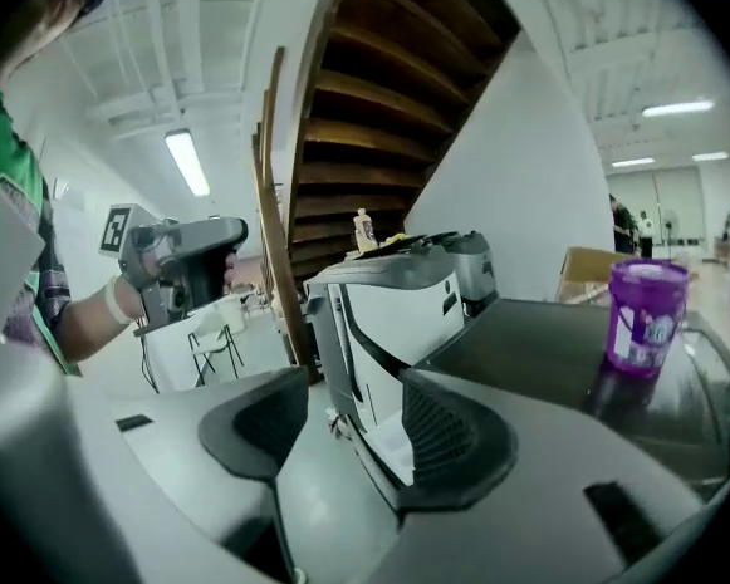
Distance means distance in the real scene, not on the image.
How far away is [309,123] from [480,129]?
128.2 centimetres

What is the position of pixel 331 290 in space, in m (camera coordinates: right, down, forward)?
(-0.142, -0.005, 0.781)

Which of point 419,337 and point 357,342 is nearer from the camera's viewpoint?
point 419,337

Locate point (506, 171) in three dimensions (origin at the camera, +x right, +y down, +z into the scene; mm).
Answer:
(1061, -867, 1056)

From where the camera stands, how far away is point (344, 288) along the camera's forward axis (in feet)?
2.360

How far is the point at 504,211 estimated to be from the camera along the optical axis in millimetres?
1190

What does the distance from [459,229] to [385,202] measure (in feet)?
2.406

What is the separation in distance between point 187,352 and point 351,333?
2.640 meters

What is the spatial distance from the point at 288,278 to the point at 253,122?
143.1 cm

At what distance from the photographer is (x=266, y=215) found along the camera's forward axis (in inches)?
55.10

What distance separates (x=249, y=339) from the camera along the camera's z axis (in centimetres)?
321.6

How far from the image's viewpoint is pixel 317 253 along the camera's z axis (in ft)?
6.041

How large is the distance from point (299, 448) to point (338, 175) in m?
1.903

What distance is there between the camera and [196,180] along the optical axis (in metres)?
1.405

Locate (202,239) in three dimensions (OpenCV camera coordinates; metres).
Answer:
(-0.171, -0.054, 0.157)

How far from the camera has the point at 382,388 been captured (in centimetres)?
71.9

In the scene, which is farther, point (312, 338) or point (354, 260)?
point (312, 338)

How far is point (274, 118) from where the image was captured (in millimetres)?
971

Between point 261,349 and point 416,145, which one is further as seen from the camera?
point 261,349

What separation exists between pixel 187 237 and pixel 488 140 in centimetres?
181.7

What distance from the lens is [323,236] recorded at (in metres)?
1.640

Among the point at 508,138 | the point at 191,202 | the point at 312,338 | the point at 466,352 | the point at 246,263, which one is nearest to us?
the point at 466,352

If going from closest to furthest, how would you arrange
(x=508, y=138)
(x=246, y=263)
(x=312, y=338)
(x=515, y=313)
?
(x=515, y=313) < (x=508, y=138) < (x=312, y=338) < (x=246, y=263)
